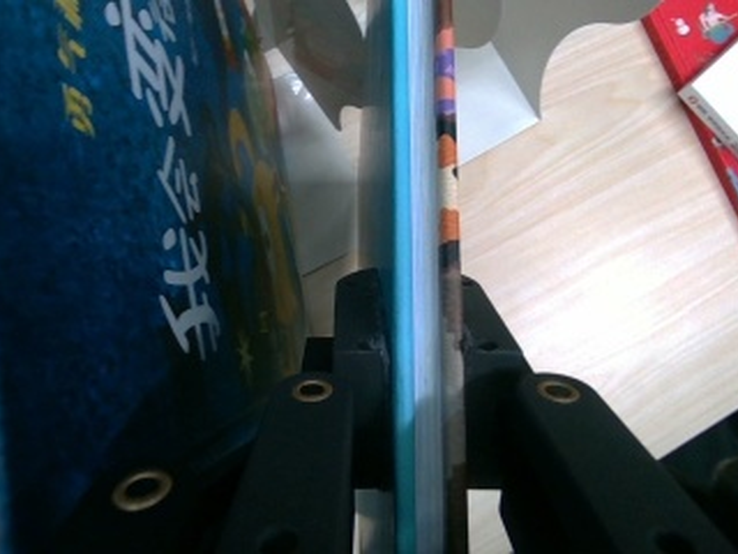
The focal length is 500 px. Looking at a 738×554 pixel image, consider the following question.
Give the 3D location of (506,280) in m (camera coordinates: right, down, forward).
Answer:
(0.099, 0.002, 0.363)

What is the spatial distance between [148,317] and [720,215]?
0.429 metres

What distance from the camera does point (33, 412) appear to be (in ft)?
0.208

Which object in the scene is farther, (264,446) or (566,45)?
(566,45)

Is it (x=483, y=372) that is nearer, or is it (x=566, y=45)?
(x=483, y=372)

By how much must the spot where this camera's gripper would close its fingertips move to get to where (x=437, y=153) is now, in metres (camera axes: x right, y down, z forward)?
(0.003, -0.027, -0.034)

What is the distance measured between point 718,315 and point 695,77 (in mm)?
179

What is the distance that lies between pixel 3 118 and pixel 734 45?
1.554ft

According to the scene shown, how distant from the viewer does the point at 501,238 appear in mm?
366

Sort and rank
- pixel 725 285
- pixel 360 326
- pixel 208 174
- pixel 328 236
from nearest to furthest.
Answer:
pixel 360 326 → pixel 208 174 → pixel 328 236 → pixel 725 285

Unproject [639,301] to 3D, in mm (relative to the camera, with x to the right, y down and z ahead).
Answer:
(200, 18, 371)

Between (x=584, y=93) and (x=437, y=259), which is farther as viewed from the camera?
(x=584, y=93)

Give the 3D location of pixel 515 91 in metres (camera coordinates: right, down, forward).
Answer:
(0.110, -0.140, 0.378)

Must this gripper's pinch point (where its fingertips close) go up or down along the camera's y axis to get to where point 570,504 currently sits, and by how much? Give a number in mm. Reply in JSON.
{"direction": "down", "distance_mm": 18}

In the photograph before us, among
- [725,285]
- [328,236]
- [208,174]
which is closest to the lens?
[208,174]

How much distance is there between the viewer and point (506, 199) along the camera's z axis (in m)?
0.370

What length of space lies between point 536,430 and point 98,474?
0.182ft

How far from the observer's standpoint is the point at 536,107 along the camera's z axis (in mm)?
375

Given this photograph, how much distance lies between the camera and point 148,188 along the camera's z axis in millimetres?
107

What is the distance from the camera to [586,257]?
0.371 meters

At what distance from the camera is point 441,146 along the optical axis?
79mm

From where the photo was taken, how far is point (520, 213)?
0.370 m

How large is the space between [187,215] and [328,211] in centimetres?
22.6

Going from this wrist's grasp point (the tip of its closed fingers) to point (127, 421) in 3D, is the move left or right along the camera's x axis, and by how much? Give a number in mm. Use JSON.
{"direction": "left", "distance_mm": 49}

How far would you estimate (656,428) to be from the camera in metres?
0.361

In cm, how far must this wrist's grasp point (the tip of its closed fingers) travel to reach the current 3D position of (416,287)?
3.8

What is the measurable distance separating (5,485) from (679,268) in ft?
1.388
